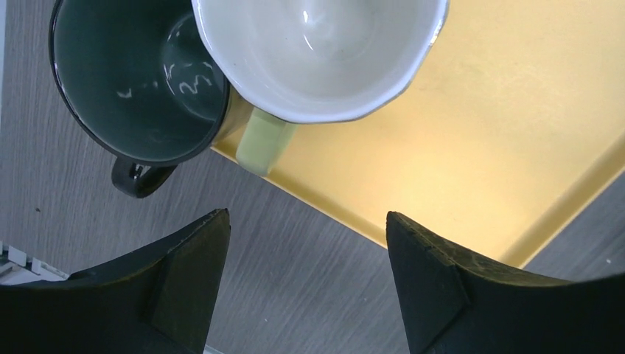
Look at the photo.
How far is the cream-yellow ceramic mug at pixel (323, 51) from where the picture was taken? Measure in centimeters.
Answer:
20.6 cm
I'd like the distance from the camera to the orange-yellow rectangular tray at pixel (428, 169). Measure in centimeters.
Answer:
22.6 cm
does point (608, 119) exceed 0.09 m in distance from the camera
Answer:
yes
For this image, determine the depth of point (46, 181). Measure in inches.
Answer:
11.4 in
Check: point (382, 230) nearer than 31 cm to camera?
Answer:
yes
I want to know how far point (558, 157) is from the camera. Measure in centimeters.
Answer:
20.8 cm
